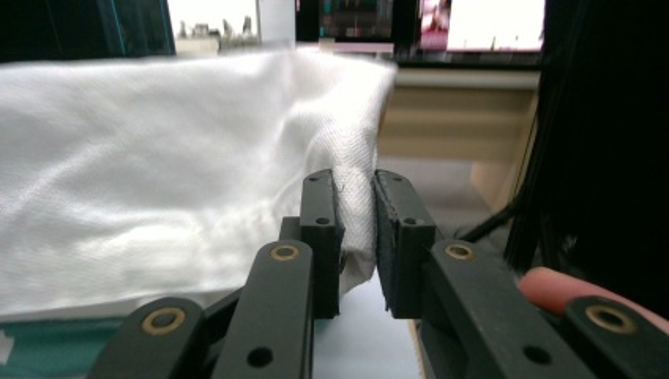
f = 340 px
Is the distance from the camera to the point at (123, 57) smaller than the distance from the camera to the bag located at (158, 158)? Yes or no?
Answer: no
